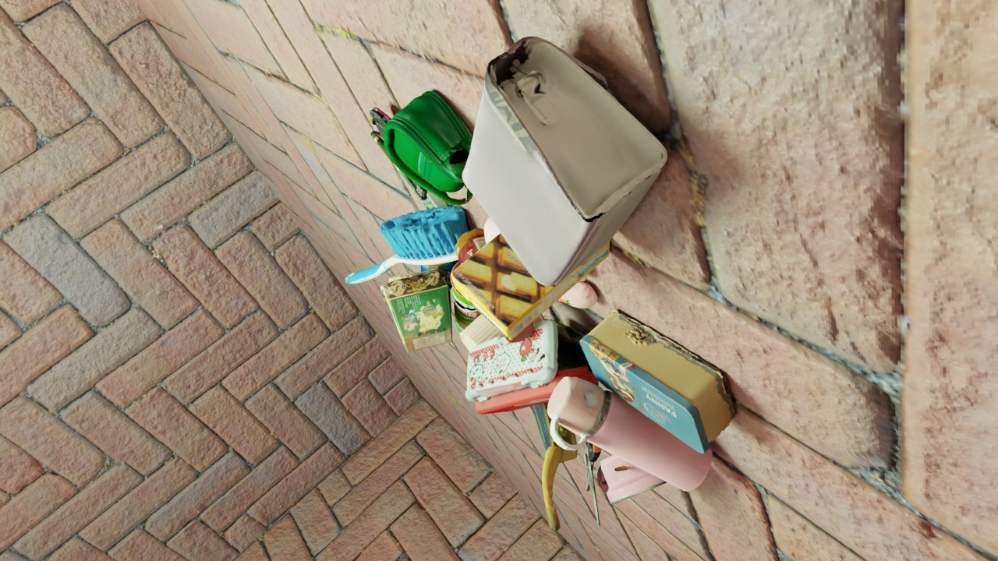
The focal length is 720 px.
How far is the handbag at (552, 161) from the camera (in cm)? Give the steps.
Opposite edges: (486, 68), (625, 222)
Physical size parallel to the image plane ≈ 17.1 cm
Size in the image = √((625 - 486)² + (222 - 68)²) = 207 px
Depth = focal length · physical size / size in the image = 720 · 17.1 / 207 = 59.5 cm
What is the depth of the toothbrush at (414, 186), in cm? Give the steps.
Opposite edges: (374, 130), (427, 200)
Physical size parallel to the image plane ≈ 12.8 cm
Size in the image = √((427 - 374)² + (200 - 130)²) = 88 px
Depth = focal length · physical size / size in the image = 720 · 12.8 / 88 = 104.7 cm
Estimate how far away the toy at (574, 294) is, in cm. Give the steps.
Opposite edges: (483, 232), (596, 303)
Physical size parallel to the image plane ≈ 15.8 cm
Size in the image = √((596 - 483)² + (303 - 232)²) = 133 px
Depth = focal length · physical size / size in the image = 720 · 15.8 / 133 = 85.5 cm
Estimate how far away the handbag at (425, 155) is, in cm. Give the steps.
Opposite edges: (395, 113), (470, 198)
Physical size parallel to the image plane ≈ 13.4 cm
Size in the image = √((470 - 395)² + (198 - 113)²) = 113 px
Depth = focal length · physical size / size in the image = 720 · 13.4 / 113 = 85.4 cm
